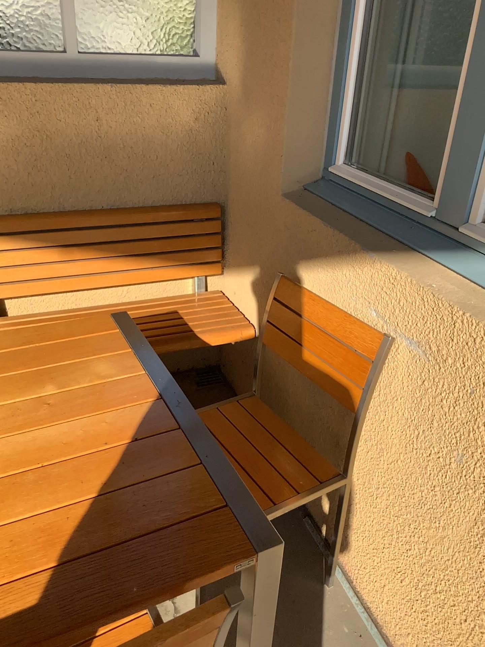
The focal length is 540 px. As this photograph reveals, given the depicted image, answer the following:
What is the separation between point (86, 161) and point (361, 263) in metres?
1.21

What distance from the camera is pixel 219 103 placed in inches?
84.1

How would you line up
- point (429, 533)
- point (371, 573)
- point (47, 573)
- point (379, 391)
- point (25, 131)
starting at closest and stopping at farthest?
1. point (47, 573)
2. point (429, 533)
3. point (379, 391)
4. point (371, 573)
5. point (25, 131)

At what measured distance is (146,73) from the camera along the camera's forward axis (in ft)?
6.66

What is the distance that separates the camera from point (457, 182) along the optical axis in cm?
123

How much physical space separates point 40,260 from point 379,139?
4.40 ft

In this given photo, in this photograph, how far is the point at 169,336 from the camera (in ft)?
6.60

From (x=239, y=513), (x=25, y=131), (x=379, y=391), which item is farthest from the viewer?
(x=25, y=131)

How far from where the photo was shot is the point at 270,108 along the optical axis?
1.77 metres

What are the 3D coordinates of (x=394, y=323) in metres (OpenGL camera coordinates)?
(0.36, 0.00, -1.29)

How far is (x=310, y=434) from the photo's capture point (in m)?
1.79

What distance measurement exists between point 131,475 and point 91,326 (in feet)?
1.89

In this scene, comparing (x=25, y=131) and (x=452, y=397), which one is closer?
(x=452, y=397)

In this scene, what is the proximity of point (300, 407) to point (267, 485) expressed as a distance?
0.50 m

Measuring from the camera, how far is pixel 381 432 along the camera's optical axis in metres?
1.38

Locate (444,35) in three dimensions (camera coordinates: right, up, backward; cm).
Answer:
(70, 99, -187)

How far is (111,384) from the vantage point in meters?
1.23

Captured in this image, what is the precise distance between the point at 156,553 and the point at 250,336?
1.27 meters

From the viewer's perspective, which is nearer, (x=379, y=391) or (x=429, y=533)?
(x=429, y=533)

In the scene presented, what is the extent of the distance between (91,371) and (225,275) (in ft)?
3.80

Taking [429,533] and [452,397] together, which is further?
[429,533]

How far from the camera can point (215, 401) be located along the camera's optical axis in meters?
2.38

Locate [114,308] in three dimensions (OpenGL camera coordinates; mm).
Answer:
(-539, 55, -2240)
